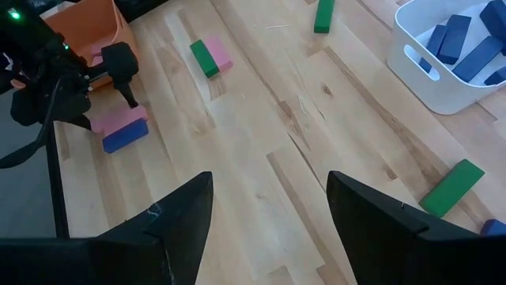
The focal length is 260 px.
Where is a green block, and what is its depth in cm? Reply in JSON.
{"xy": [464, 175], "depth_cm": 29.0}
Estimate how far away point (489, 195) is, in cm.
29.1
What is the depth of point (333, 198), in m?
0.101
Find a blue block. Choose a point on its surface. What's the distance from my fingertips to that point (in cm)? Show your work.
Where the fingertips would meet: pixel (276, 184), depth ≈ 10.9 cm
Blue block: pixel (116, 141), depth ≈ 41.6 cm
Ahead = object depth − fingertip depth = 41.6 − 10.9 = 30.7 cm
Right of the fingertips ≈ -22.9 cm
Down from the fingertips ≈ -1.8 cm
Straight-line distance = √(ahead² + right² + down²) = √(30.7² + (-22.9)² + (-1.8)²) = 38.3 cm
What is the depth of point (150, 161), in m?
0.403
